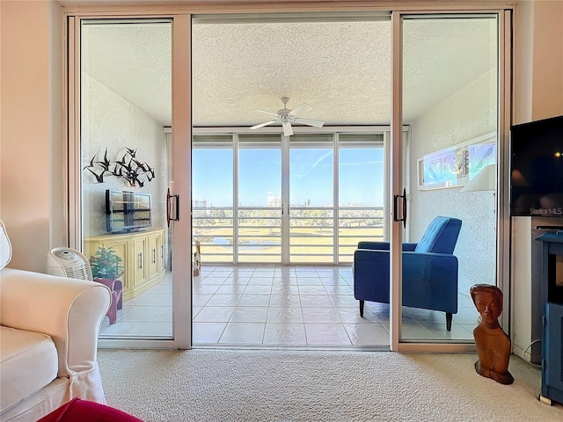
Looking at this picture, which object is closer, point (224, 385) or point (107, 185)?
point (224, 385)

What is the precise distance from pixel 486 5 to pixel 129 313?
11.8 ft

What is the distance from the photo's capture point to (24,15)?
178cm

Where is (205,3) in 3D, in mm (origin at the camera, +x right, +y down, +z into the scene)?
(-528, -1443, 1842)

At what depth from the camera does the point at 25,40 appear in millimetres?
1785

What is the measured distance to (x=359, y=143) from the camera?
4883 millimetres

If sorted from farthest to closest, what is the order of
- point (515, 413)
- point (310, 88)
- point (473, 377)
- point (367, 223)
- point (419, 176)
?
point (367, 223) → point (419, 176) → point (310, 88) → point (473, 377) → point (515, 413)

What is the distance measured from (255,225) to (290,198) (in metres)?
0.84

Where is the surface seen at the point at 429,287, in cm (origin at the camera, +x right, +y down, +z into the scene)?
(124, 64, 223)

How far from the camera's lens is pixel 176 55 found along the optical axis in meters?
1.87

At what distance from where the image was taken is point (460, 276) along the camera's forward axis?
2.21 m

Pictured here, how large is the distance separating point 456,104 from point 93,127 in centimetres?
372

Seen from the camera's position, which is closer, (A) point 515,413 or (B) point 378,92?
(A) point 515,413

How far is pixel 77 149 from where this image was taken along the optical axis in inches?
77.3

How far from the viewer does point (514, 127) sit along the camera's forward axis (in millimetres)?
1654

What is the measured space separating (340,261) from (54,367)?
435cm

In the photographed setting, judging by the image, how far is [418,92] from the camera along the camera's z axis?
117 inches

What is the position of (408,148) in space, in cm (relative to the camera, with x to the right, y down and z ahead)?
(190, -94, 397)

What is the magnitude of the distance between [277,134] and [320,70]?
204cm

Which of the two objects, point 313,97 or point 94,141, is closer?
point 94,141

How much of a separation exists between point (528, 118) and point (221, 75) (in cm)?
279

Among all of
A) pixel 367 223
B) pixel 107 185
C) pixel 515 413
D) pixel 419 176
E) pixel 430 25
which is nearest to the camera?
pixel 515 413

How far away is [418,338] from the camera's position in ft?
6.31
